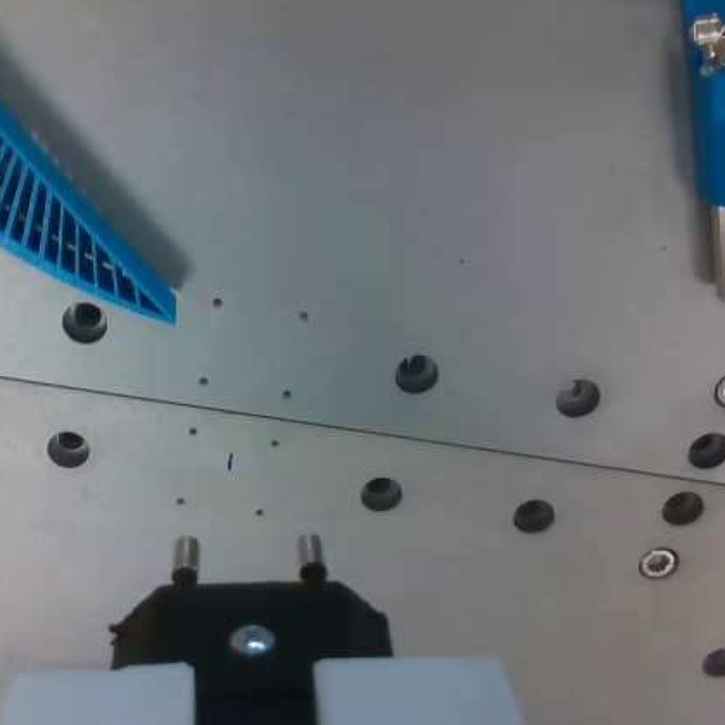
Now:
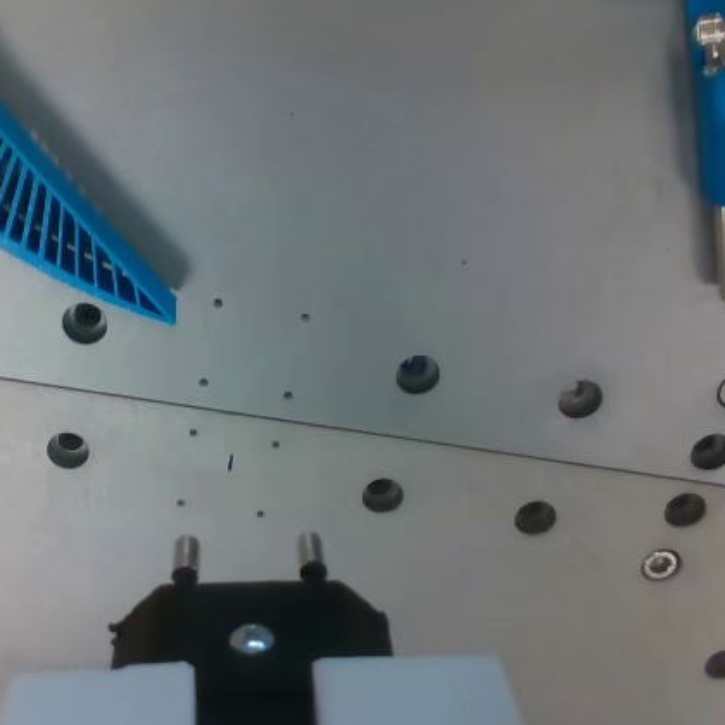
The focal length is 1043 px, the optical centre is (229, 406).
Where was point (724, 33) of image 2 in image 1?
[720, 33]
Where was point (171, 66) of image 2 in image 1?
[171, 67]
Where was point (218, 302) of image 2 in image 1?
[217, 302]
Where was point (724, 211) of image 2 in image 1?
[721, 211]
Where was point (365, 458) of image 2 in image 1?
[363, 457]
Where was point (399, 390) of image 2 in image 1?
[398, 390]
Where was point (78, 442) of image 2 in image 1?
[78, 441]
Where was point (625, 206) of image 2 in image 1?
[623, 206]
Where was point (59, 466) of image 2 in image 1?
[59, 465]
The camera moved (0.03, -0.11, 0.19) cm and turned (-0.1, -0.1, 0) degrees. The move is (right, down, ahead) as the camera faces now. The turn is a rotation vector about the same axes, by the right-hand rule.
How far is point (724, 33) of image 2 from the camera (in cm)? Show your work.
Same point in image 1: (720, 33)
Lens distortion: small
Corrected for the turn = (720, 33) rotated by (0.1, 0.1, 0) degrees = (723, 31)
Disparity in y = 31 - 33 = -2 px, too small to triangulate
Estimated depth ~ 35.2 cm
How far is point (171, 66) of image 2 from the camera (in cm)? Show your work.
Same point in image 1: (171, 67)
Lens distortion: small
Corrected for the turn = (171, 67) rotated by (0.1, 0.1, 0) degrees = (173, 65)
Disparity in x = 173 - 171 = 2 px, too small to triangulate
Estimated depth ~ 38.4 cm
